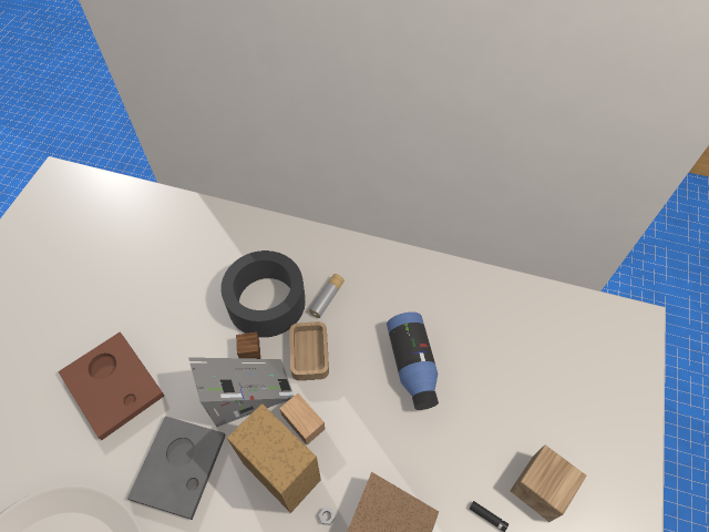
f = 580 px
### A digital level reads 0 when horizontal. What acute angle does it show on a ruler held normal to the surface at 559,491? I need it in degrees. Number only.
90

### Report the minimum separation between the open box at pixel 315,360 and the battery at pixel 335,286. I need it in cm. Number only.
1.3

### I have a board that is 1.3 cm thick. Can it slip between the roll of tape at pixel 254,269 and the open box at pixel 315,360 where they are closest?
No

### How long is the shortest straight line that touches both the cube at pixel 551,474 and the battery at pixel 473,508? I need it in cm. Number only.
3.2

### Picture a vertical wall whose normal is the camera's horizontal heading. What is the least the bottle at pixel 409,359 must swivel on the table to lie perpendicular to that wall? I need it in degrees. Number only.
11

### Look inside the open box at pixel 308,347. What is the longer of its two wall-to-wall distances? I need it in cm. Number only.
6.2

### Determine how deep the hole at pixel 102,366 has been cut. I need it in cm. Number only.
1.0

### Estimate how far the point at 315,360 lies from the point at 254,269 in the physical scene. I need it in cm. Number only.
15.2

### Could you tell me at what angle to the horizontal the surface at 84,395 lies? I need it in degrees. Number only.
0

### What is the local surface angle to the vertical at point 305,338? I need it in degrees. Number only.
90

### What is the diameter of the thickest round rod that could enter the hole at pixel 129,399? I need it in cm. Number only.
1.5

